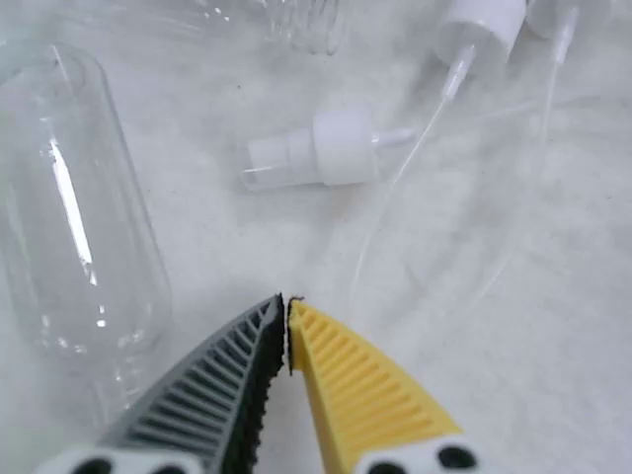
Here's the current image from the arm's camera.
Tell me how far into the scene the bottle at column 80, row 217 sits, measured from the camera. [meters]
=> Approximately 0.158 m.
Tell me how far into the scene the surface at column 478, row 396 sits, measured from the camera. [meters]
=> Approximately 0.127 m.
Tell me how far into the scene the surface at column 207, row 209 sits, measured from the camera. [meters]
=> Approximately 0.151 m.
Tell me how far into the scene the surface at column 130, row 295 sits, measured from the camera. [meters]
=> Approximately 0.151 m.
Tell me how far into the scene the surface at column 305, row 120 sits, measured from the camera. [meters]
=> Approximately 0.150 m.
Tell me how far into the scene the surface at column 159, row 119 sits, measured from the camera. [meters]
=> Approximately 0.160 m.
